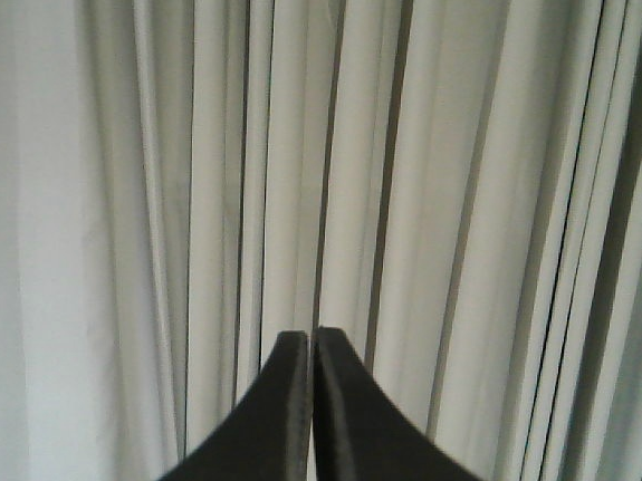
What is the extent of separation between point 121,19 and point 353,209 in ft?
1.600

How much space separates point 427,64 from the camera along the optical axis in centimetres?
90.9

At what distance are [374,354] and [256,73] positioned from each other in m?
0.557

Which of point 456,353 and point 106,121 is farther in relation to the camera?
point 456,353

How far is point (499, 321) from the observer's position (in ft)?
3.474

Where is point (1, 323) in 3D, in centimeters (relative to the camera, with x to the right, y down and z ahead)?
(-52.3, 13.6, 90.8)

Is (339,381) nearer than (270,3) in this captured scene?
Yes

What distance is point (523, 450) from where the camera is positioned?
1084 mm

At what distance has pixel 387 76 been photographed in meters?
0.949

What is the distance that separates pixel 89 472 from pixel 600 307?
94.5cm

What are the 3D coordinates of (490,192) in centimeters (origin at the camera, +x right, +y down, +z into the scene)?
(29.7, -8.4, 97.4)

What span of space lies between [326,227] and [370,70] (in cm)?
27.8

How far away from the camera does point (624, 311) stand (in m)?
1.012

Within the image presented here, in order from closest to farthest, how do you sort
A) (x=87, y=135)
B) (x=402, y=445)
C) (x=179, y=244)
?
(x=402, y=445) < (x=87, y=135) < (x=179, y=244)

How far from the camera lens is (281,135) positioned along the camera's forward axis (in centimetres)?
91.7

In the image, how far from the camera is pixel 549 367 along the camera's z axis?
1.041 metres

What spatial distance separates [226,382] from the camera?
1.090 m

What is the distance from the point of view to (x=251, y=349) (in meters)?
1.034

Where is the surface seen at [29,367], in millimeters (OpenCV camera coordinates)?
(-487, 213, 929)

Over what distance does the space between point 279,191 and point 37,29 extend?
0.440 m

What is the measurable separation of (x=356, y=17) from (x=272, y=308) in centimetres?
51.7

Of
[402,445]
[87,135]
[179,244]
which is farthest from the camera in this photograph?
[179,244]
